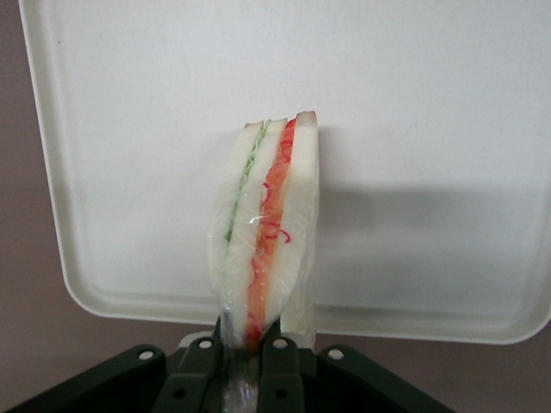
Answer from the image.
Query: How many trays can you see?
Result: There is one tray.
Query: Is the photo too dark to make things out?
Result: No, it's bright enough to see clearly.
Query: Compute the depth of point [139, 261] in camera coordinates. In centimeters, please.
Result: 27.9 centimetres.
Query: Which is nearer to the camera, would you say: the sandwich at [265, 232] or the cream tray at [430, 129]?
Result: The sandwich.
Query: Checking: how far is point [365, 256] from the cream tray at [430, 129]? In centimeters, please.
Result: 10.4 centimetres.
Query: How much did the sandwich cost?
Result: I can't tell from the photo.
Query: From point [203, 275], how far is the sandwich at [265, 232]? In centimeters, please.
Result: 15.4 centimetres.
